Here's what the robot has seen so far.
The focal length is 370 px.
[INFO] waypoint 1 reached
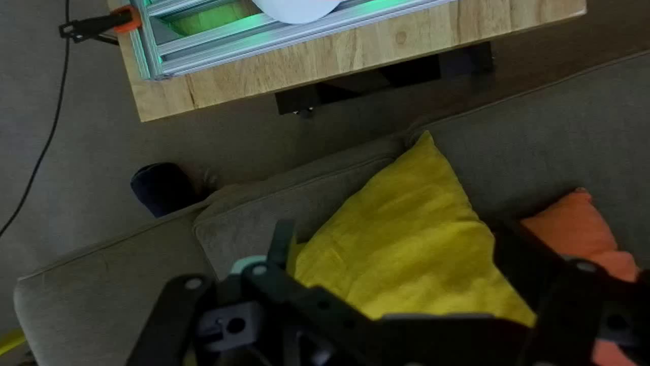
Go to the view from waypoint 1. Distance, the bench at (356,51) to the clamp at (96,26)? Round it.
Estimated: 34 cm.

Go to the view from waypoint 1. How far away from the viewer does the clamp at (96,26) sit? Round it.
About 49 cm from the camera.

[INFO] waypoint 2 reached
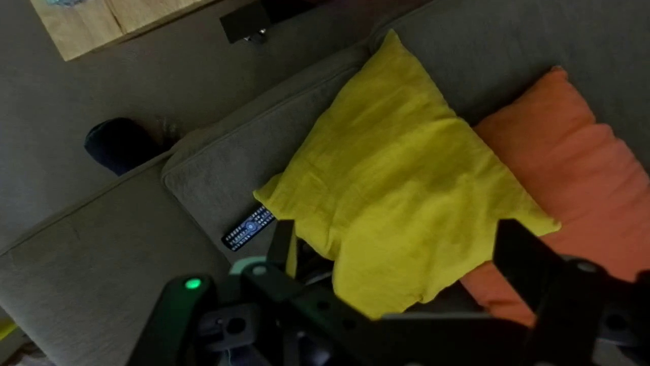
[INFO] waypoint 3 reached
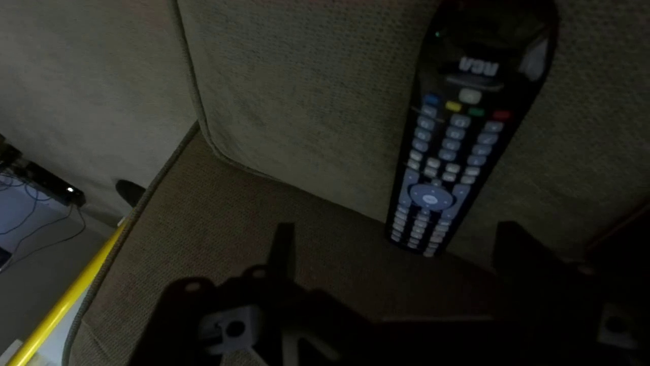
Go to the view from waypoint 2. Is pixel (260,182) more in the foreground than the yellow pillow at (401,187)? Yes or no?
no

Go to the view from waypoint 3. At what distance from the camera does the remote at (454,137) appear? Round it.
Its depth is about 17 cm.

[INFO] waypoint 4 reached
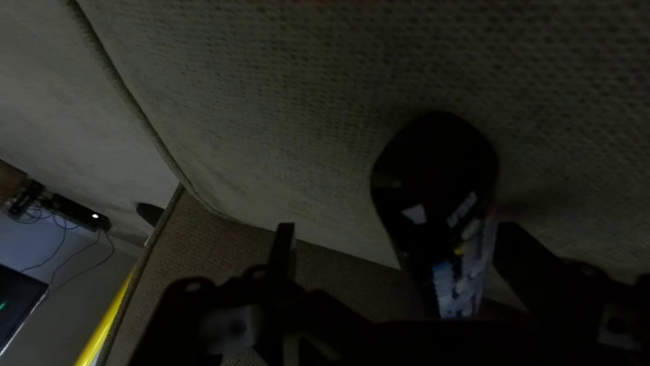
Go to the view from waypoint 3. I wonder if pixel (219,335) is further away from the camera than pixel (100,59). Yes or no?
no

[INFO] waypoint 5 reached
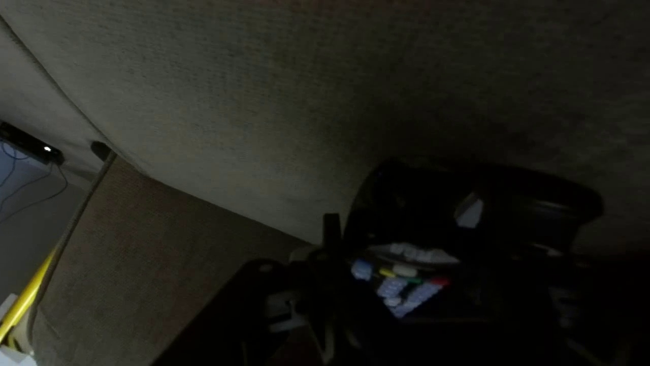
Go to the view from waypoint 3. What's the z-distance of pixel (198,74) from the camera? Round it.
I'd estimate 28 cm.

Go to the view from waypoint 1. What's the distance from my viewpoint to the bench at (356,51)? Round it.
I'd estimate 51 cm.

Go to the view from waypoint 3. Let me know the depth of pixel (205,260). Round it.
That's 36 cm.

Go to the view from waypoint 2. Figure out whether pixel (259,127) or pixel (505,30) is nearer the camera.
It looks like pixel (505,30) is nearer.

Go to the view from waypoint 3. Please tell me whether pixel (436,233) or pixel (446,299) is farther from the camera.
Pixel (446,299) is further away.

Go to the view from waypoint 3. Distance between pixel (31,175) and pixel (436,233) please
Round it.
approx 302 cm

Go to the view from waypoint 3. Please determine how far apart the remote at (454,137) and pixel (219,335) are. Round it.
approx 13 cm

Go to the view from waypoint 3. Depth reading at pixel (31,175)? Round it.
Somewhere near 248 cm.

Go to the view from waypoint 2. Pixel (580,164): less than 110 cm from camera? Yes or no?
yes

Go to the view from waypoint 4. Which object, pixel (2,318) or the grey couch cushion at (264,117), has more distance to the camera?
Pixel (2,318) is further.

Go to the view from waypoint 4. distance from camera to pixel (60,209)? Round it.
It's 254 cm away.

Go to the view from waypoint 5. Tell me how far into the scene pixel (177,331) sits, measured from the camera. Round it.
Looks like 43 cm.

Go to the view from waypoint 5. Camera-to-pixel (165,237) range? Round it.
Somewhere near 45 cm.

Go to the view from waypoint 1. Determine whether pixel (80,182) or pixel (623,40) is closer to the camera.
Pixel (623,40) is nearer the lens.

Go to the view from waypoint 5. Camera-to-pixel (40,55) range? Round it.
Approximately 23 cm.

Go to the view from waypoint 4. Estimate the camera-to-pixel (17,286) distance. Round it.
Approximately 212 cm.

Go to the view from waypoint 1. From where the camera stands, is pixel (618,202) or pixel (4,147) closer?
I'd say pixel (618,202).

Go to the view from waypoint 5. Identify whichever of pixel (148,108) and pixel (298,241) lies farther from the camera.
Pixel (298,241).

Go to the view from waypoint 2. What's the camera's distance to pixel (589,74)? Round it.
I'd say 63 cm.

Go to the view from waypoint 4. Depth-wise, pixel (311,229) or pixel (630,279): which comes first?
Closer: pixel (630,279)

